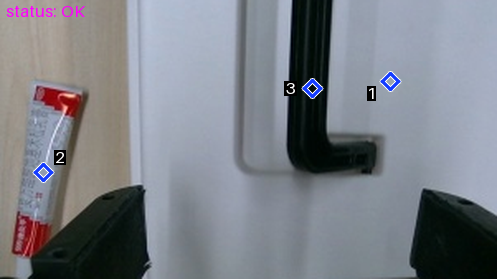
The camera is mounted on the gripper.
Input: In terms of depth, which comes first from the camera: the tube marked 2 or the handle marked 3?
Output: the handle
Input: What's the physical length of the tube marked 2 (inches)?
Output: 5 inches
